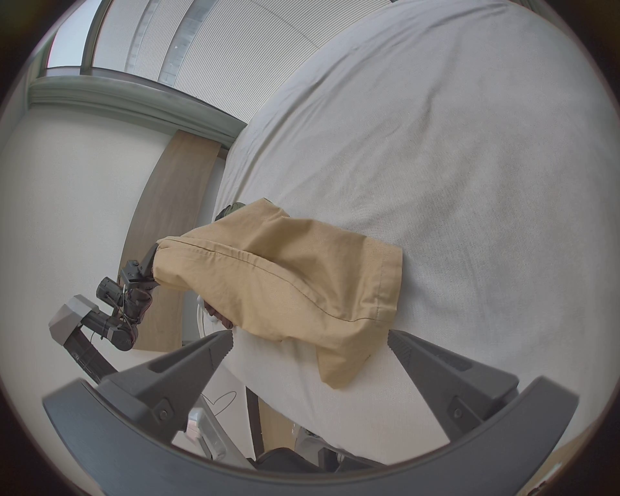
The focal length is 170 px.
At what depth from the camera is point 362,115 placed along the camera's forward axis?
0.246 m

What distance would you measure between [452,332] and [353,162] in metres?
0.258

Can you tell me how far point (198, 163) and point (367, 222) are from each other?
1314mm

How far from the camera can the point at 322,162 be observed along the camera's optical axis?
0.299 m

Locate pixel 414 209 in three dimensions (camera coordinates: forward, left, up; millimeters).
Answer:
(167, -118, 43)

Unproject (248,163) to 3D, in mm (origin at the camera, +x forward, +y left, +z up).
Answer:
(646, 261, 361)

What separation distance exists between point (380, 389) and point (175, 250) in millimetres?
364

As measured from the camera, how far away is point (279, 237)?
203mm

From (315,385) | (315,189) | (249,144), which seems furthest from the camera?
(249,144)

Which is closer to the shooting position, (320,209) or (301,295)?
(301,295)

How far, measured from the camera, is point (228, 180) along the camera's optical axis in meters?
0.874

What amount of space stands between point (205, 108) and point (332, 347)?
1472 mm

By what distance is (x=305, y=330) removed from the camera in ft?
0.496

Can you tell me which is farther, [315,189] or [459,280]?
[315,189]

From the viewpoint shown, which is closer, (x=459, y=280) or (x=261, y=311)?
(x=459, y=280)

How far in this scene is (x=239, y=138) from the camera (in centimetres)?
101.8

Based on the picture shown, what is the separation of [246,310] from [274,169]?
0.387 meters

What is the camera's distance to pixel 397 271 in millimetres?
154

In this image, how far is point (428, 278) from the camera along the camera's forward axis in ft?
0.477

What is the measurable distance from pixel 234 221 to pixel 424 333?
30.3 cm

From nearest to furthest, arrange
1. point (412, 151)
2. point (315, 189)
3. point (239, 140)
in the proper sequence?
point (412, 151), point (315, 189), point (239, 140)

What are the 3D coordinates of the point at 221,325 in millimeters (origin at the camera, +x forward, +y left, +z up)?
(509, 306, -268)

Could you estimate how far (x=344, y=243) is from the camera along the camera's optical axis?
17.8 cm
